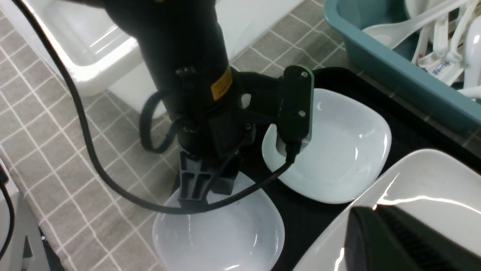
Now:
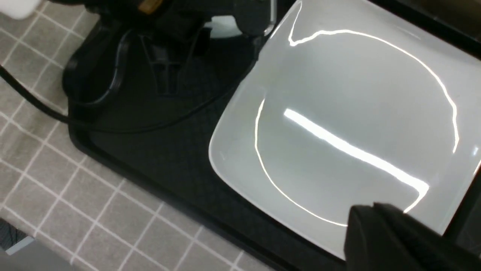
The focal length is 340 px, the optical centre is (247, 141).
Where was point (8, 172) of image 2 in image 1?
[96, 249]
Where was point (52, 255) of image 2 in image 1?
out of view
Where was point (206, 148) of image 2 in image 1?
out of view
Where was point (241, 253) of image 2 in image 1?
out of view
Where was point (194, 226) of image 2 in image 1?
out of view
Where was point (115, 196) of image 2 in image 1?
out of view
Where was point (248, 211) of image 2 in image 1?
out of view
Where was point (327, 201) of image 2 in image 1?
out of view
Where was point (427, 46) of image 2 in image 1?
out of view
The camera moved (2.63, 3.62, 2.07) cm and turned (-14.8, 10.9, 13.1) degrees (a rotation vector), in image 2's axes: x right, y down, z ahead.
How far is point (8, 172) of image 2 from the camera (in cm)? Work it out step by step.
Same point in image 1: (96, 249)
Lens distortion: small
Corrected for the turn = (96, 249) rotated by (14.8, -10.9, -13.1) degrees = (44, 204)
Shift in x = 44 − 8 = 36 px
Pixels from centre = 44 − 247 = -203 px
Depth = (focal length × move right − pixels from centre × move ahead) ÷ shift = (340 × 2.63 − (-203) × 2.07) ÷ 36 = (894.2 − (-420.21)) ÷ 36 = 1314.41 ÷ 36 = 36.5 cm
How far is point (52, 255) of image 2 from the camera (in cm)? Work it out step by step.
Same point in image 1: out of view, so can't triangulate
Depth by eye ≈ 34.6 cm
